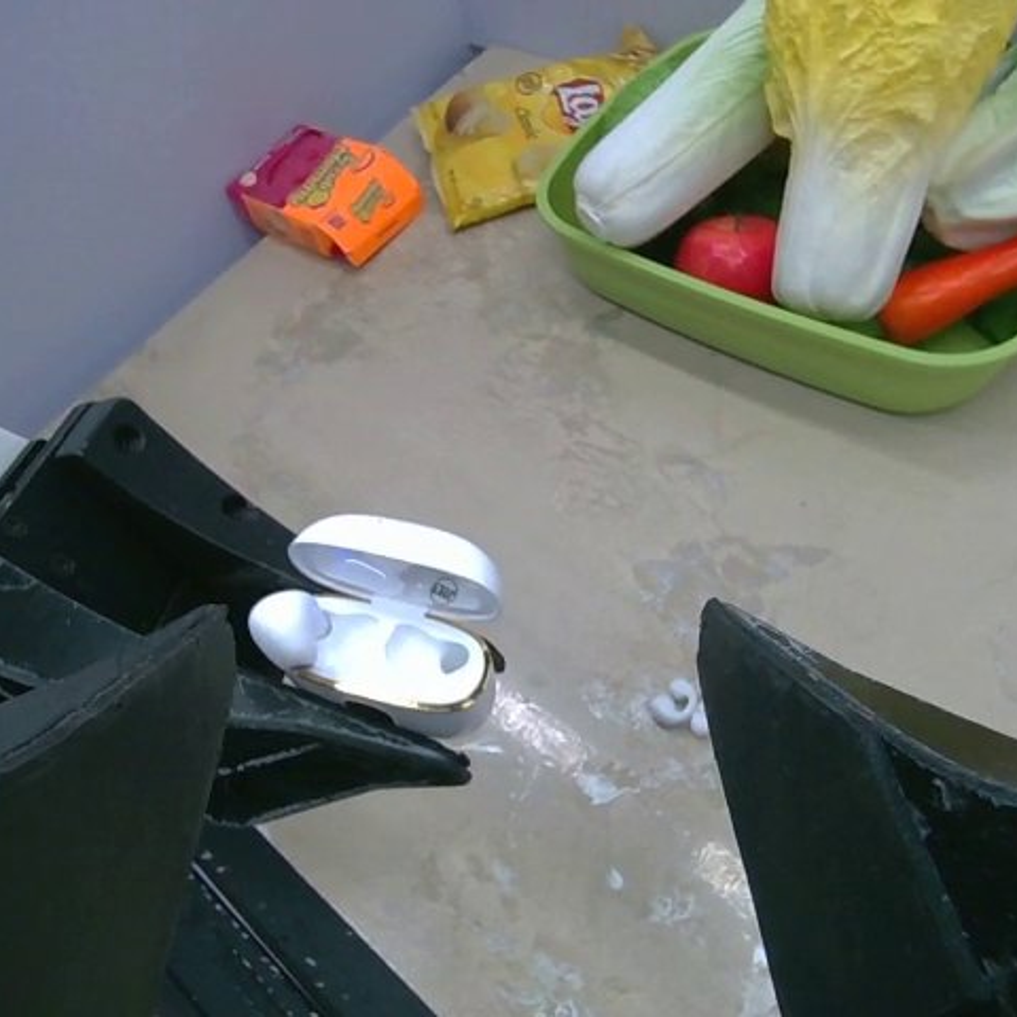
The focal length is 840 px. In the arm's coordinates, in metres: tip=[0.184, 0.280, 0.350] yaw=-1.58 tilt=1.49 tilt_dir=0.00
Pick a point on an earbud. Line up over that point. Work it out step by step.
Earbud: pixel (287, 623)
Where the gripper would land: (609, 930)
Gap right in the image ≈ -0.047 m
Gap up in the image ≈ 0.020 m
Image right, in the arm's axes = (cos(yaw), sin(yaw)) = (cos(-1.58), sin(-1.58)) = (-0.009, -1.000)
Image up, in the arm's axes = (-sin(yaw), cos(yaw)) = (1.000, -0.009)
Move = gap right · image right + gap up · image up = -0.047 · (-0.009, -1.000) + 0.020 · (1.000, -0.009) = (0.020, 0.047) m
New position = tip + move = (0.184, 0.280) + (0.020, 0.047) = (0.204, 0.327) m
Length of the move = √(0.020² + 0.047²) = 0.051 m
Lined up before the move (within 0.02 m)? 0.051 ≥ 0.02, so no
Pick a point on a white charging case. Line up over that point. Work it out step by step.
White charging case: pixel (399, 655)
Where the gripper would land: (609, 930)
Gap right in the image ≈ -0.024 m
Gap up in the image ≈ 0.015 m
Image right, in the arm's axes = (cos(yaw), sin(yaw)) = (cos(-1.58), sin(-1.58)) = (-0.009, -1.000)
Image up, in the arm's axes = (-sin(yaw), cos(yaw)) = (1.000, -0.009)
Move = gap right · image right + gap up · image up = -0.024 · (-0.009, -1.000) + 0.015 · (1.000, -0.009) = (0.015, 0.024) m
New position = tip + move = (0.184, 0.280) + (0.015, 0.024) = (0.199, 0.304) m
Length of the move = √(0.015² + 0.024²) = 0.028 m
Lined up before the move (within 0.02 m)? 0.028 ≥ 0.02, so no
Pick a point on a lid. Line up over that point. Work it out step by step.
Lid: pixel (361, 556)
Where the gripper would land: (609, 930)
Gap right in the image ≈ -0.030 m
Gap up in the image ≈ 0.034 m
Image right, in the arm's axes = (cos(yaw), sin(yaw)) = (cos(-1.58), sin(-1.58)) = (-0.009, -1.000)
Image up, in the arm's axes = (-sin(yaw), cos(yaw)) = (1.000, -0.009)
Move = gap right · image right + gap up · image up = -0.030 · (-0.009, -1.000) + 0.034 · (1.000, -0.009) = (0.034, 0.030) m
New position = tip + move = (0.184, 0.280) + (0.034, 0.030) = (0.218, 0.310) m
Length of the move = √(0.034² + 0.030²) = 0.045 m
Lined up before the move (within 0.02 m)? 0.045 ≥ 0.02, so no
